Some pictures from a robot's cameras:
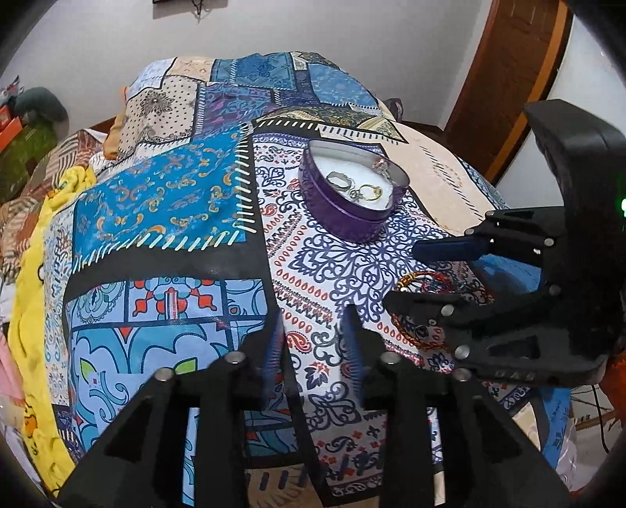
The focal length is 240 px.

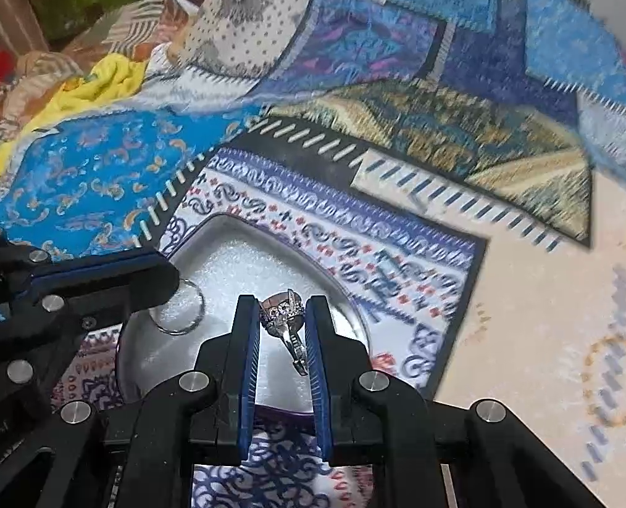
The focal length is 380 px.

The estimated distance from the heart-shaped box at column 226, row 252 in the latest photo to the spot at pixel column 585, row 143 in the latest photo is 29.5 centimeters.
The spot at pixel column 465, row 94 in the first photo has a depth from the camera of 141.8 centimeters.
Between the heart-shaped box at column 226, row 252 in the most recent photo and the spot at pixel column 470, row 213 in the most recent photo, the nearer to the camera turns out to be the heart-shaped box at column 226, row 252 in the most recent photo.
